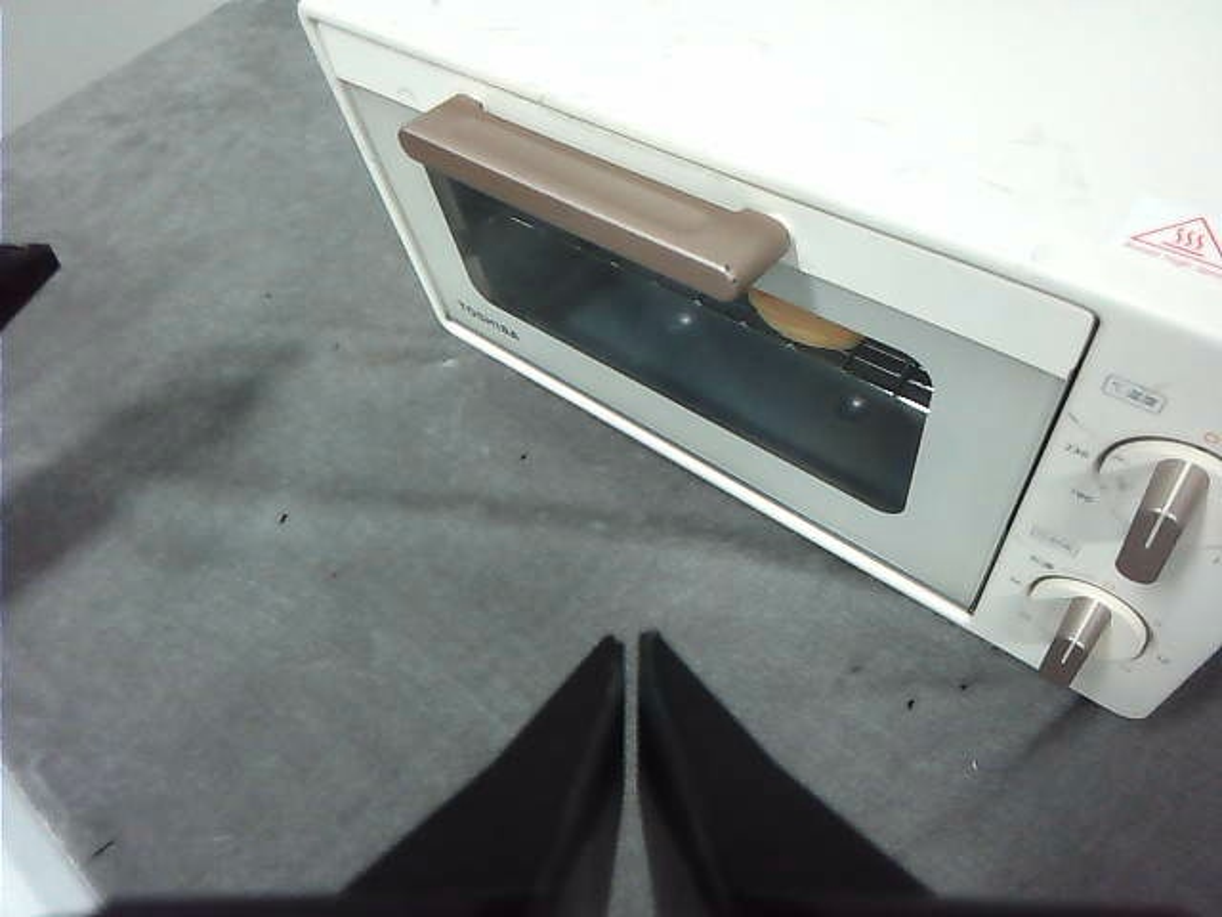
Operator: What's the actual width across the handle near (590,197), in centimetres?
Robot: 2.5 cm
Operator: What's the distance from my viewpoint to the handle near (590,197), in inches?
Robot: 9.8 in
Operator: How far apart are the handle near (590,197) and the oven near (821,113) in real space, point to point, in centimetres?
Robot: 6.7 cm
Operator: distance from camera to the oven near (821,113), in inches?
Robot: 9.2 in
